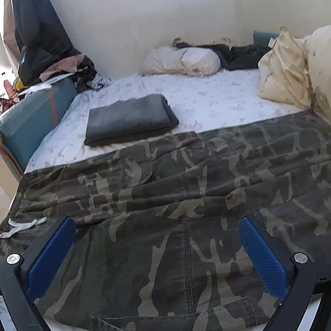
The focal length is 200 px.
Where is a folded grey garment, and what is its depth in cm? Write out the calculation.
Pixel: (129, 120)
Opposite edges: (86, 128), (172, 111)
Apparent size = √((172 - 86)² + (128 - 111)²) = 88 px
Real size ≈ 27.6 cm
Depth = focal length · real size / apparent size = 200 · 27.6 / 88 = 62.7 cm
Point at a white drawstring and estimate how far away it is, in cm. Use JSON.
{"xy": [23, 225], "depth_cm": 37.2}
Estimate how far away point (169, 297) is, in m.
0.231
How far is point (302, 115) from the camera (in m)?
0.503
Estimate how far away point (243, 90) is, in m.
0.767
